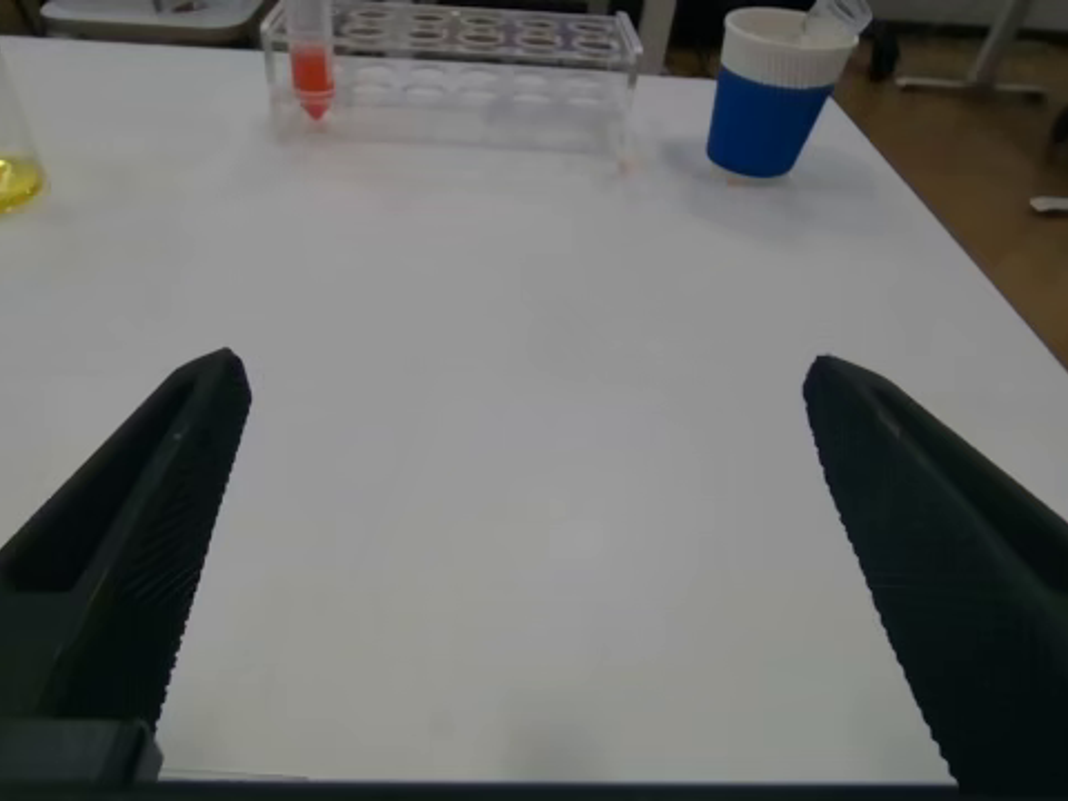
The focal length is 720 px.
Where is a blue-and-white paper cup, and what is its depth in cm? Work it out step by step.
Pixel: (782, 58)
Opposite edges: (716, 85), (824, 101)
Size in pixels = sqrt((824 - 716)^2 + (101 - 85)^2) = 109 px
True size ≈ 6.5 cm
Distance from the camera = focal length * true size / size in pixels = 720 * 6.5 / 109 = 42.9 cm
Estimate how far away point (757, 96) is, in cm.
43.5
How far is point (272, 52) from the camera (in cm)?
49.3
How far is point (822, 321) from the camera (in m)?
0.373
